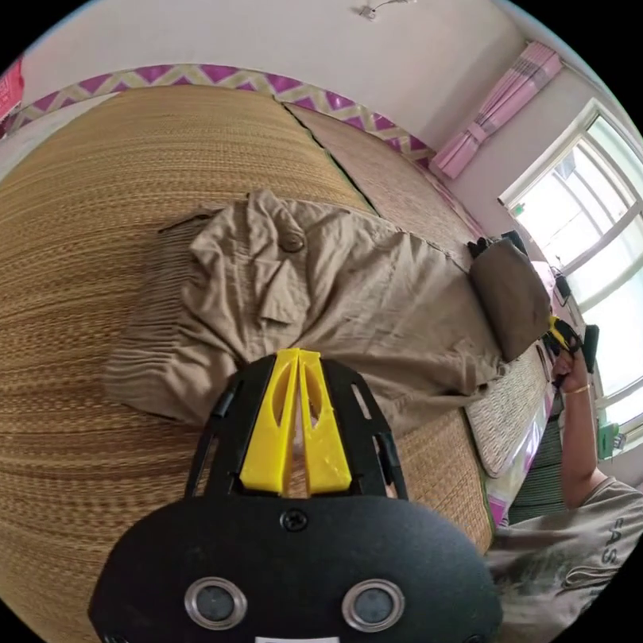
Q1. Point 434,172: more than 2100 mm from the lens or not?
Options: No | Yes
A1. Yes

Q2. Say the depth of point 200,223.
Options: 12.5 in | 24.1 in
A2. 12.5 in

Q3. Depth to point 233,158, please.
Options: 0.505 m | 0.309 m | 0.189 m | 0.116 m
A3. 0.505 m

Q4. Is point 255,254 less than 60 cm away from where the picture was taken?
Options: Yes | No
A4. Yes

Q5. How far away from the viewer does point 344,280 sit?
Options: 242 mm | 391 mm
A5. 391 mm

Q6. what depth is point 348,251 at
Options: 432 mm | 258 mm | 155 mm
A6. 432 mm

